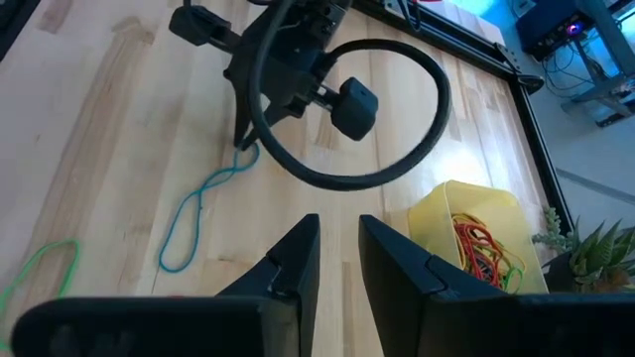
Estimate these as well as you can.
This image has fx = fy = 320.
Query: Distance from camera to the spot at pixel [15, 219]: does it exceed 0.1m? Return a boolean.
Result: true
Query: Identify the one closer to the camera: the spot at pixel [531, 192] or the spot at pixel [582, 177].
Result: Of the spot at pixel [531, 192] and the spot at pixel [582, 177], nearest the camera position is the spot at pixel [531, 192].
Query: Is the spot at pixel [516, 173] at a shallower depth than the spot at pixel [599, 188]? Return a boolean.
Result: true
